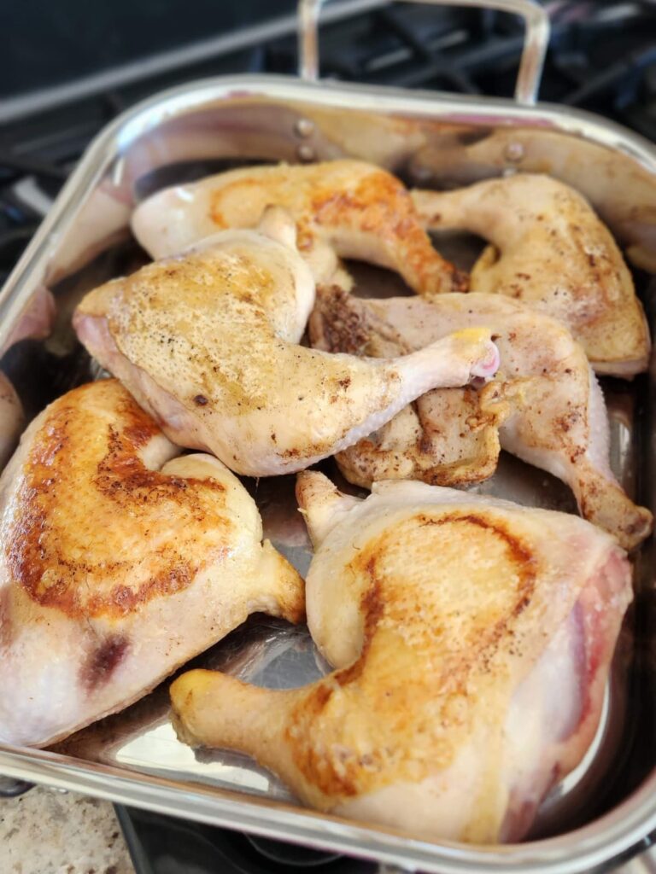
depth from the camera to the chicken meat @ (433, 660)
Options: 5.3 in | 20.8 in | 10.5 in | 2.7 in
20.8 in
